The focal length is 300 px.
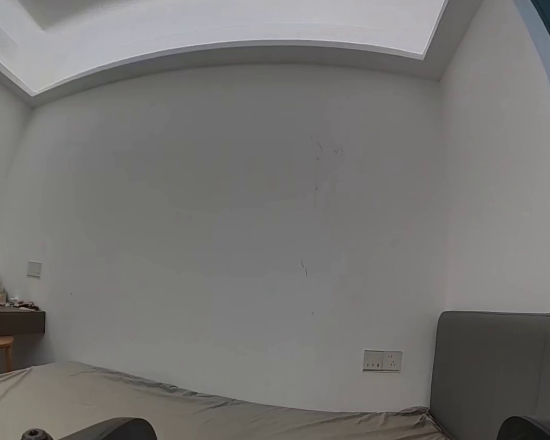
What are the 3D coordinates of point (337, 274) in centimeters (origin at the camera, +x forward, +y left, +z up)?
(131.1, -28.5, -24.6)

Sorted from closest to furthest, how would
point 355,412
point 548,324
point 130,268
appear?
point 548,324, point 355,412, point 130,268

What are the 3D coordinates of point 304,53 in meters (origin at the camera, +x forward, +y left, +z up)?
(1.609, -0.132, 0.994)

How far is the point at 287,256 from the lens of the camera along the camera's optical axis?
1.37 meters

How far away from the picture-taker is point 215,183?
1529 mm

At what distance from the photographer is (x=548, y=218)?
22.30 inches

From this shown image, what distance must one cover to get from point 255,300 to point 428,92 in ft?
5.01

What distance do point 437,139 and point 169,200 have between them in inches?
58.15

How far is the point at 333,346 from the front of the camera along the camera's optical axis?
1.22m

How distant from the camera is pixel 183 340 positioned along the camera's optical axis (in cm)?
133.0

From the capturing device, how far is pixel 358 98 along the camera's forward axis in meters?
1.57

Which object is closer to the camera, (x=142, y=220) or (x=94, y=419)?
(x=94, y=419)

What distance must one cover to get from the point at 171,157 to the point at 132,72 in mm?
864

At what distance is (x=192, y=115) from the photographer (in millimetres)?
1684

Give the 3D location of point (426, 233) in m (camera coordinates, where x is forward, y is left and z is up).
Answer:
(1.300, -0.725, -0.049)

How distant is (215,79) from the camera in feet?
5.72

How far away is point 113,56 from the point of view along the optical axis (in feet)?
6.10

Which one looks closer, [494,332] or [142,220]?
[494,332]

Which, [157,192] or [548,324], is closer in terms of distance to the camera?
[548,324]

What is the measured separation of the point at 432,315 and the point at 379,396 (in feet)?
1.52

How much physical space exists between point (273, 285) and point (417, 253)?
0.70 meters

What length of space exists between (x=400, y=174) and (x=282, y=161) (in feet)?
1.98

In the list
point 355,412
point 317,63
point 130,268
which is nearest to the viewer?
point 355,412
